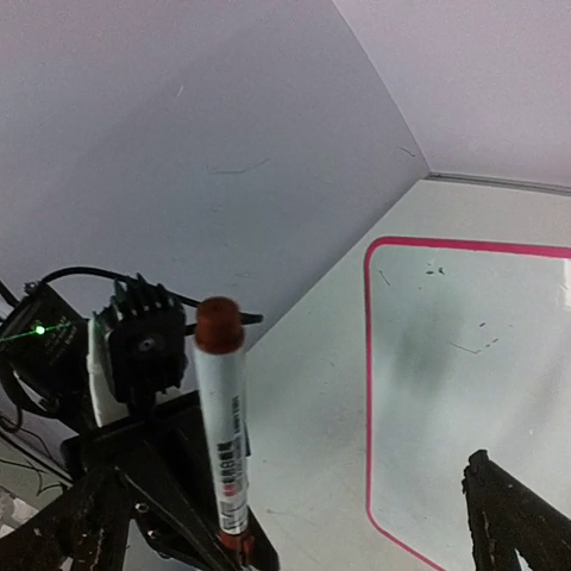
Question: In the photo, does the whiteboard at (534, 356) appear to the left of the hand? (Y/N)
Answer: N

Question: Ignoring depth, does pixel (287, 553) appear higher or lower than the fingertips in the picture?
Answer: lower

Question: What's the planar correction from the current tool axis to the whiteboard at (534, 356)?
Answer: right: 14.6 cm and down: 4.7 cm

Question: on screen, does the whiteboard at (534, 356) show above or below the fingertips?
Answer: above

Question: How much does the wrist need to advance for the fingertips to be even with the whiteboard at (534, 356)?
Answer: 11.5 cm

